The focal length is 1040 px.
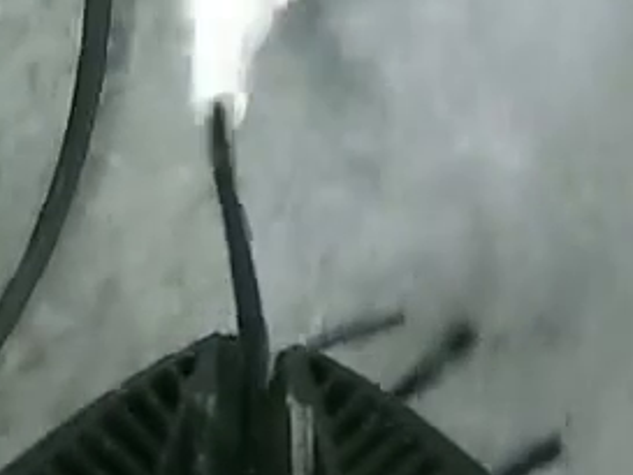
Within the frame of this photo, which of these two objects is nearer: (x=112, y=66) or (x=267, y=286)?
(x=112, y=66)

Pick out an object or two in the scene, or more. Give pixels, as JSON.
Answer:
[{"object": "thin black cord", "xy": [235, 230]}]

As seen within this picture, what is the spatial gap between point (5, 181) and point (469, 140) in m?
0.10

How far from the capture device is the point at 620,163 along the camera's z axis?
0.783 ft

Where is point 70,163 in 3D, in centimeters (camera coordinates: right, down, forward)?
(-5.2, -1.6, 22.2)

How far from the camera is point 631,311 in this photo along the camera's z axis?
26.0 cm

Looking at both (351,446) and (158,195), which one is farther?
(158,195)

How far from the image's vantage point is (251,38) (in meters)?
0.21

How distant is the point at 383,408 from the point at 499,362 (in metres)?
0.15

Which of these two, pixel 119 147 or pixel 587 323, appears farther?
pixel 587 323

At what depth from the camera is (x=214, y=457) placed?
116 millimetres

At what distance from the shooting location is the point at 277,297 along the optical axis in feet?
0.81

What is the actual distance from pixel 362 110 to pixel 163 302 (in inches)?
2.57

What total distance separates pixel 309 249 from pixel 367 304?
0.070 ft

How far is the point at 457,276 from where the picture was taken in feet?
0.82

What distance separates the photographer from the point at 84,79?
21.2cm

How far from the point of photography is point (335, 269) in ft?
0.80

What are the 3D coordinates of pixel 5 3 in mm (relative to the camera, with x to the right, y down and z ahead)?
(-61, -46, 207)
